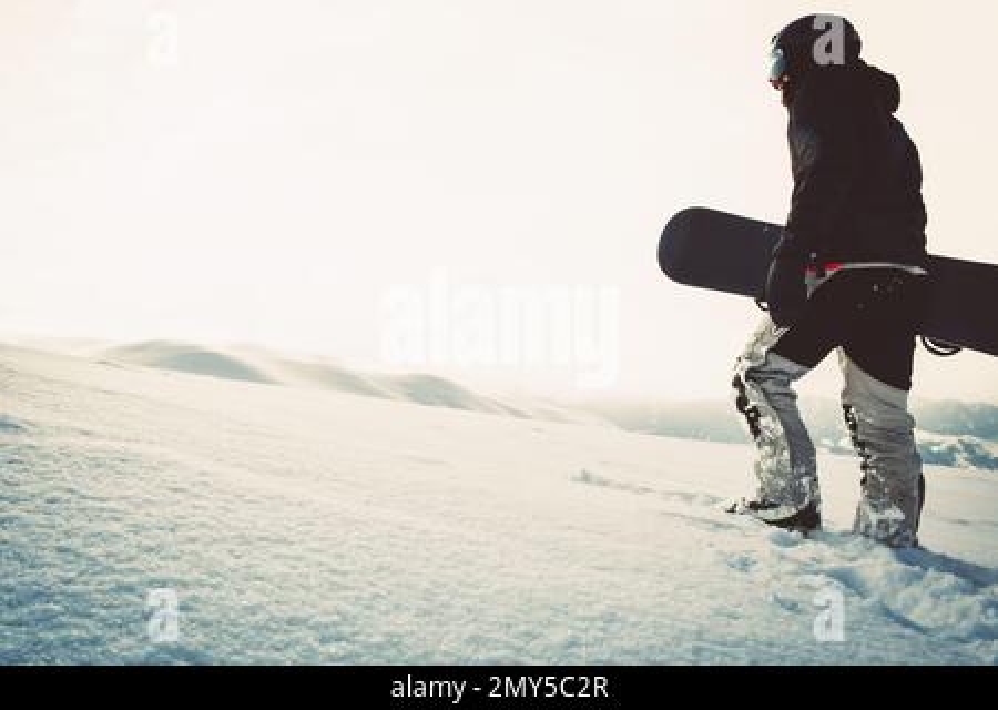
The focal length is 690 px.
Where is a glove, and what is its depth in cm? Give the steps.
Position in the image: (786, 289)
Edge pixels: (783, 327), (788, 256)
Size in pixels = sqrt((788 - 783)^2 + (327 - 256)^2) = 71 px
Real size ≈ 23.6 cm
Depth = focal length * real size / size in pixels = 690 * 23.6 / 71 = 229.4 cm
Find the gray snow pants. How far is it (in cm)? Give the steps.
Position in the image: (866, 398)
Edge pixels: (841, 271), (857, 531)
Size in pixels = sqrt((857 - 841)^2 + (531 - 271)^2) = 260 px
Real size ≈ 86.2 cm
Depth = focal length * real size / size in pixels = 690 * 86.2 / 260 = 228.8 cm
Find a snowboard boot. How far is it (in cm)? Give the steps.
Position in the image: (781, 515)
Edge pixels: (726, 509), (819, 522)
Size in pixels = sqrt((819 - 726)^2 + (522 - 509)^2) = 94 px
Real size ≈ 31.3 cm
Depth = focal length * real size / size in pixels = 690 * 31.3 / 94 = 229.8 cm
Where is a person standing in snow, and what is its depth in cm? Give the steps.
Position in the image: (839, 287)
Edge pixels: (843, 21), (857, 531)
Size in pixels = sqrt((857 - 843)^2 + (531 - 21)^2) = 510 px
Real size ≈ 169.8 cm
Depth = focal length * real size / size in pixels = 690 * 169.8 / 510 = 229.7 cm
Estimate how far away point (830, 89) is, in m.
2.30
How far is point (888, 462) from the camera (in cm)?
225.0
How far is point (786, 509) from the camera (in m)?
2.33
